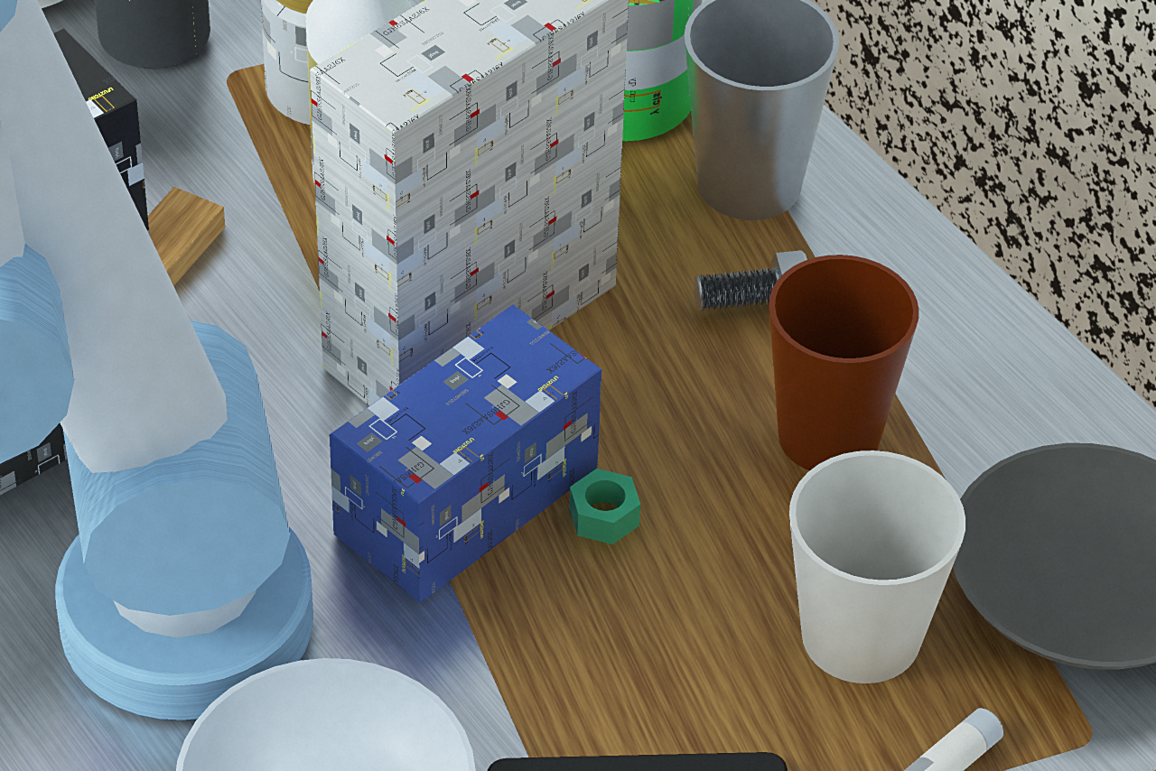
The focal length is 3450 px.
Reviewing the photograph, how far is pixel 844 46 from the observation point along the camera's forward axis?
253.5cm

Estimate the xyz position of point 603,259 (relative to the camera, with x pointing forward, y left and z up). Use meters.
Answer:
(1.832, -0.014, 0.067)

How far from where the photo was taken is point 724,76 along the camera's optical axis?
1.891 meters

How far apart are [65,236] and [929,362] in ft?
1.835

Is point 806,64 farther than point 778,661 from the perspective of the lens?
Yes

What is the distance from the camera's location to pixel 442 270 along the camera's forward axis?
1.724 meters

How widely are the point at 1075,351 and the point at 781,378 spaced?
0.192m

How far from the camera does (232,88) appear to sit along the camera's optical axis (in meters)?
1.956

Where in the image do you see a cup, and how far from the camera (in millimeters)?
(755, 122), 1827 millimeters

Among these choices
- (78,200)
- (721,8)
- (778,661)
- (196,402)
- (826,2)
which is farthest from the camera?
(826,2)

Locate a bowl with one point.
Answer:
[1066,553]

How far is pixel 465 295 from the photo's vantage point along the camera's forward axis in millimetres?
1753

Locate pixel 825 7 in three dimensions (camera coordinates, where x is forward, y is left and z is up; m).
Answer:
(2.535, -0.182, 0.278)

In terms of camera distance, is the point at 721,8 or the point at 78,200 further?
the point at 721,8

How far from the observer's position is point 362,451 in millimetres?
1669

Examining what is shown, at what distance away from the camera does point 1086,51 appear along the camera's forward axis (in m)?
2.281

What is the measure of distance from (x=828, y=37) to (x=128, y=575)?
1.676ft

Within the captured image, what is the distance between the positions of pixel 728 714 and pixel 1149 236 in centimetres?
76.2

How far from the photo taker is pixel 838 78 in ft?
8.406
